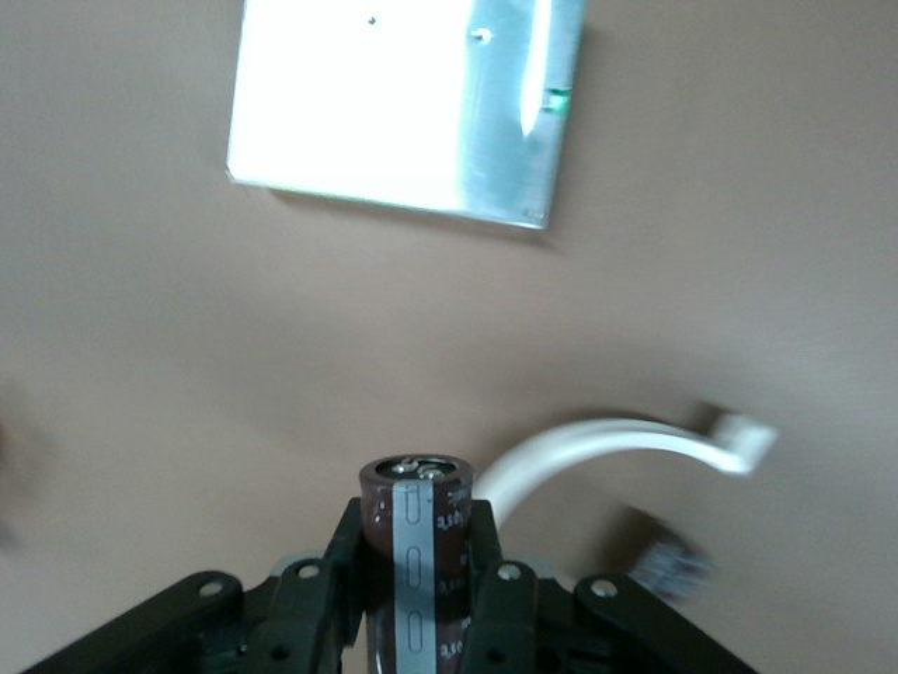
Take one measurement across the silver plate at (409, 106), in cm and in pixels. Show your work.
True span ≈ 13.2 cm
Edges: (236, 72), (567, 116)
Apparent span = √((567 - 236)² + (116 - 72)²) = 334 px
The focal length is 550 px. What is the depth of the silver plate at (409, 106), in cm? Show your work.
Distance from the camera = focal length · true span / apparent span = 550 · 13.2 / 334 = 21.7 cm
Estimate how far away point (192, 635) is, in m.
0.10
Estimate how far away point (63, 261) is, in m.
0.27
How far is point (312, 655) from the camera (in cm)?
8.5
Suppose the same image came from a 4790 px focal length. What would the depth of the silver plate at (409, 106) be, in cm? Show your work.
Distance from the camera = focal length · true span / apparent span = 4790 · 13.2 / 334 = 189.3 cm
